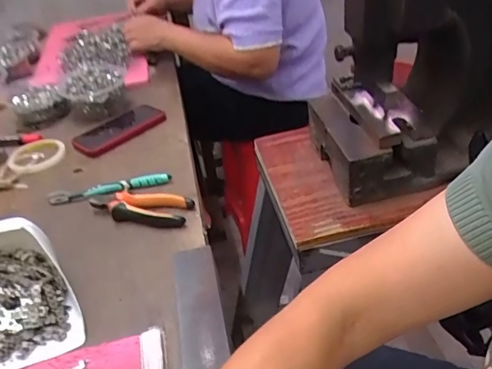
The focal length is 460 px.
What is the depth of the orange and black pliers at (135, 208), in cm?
66.7
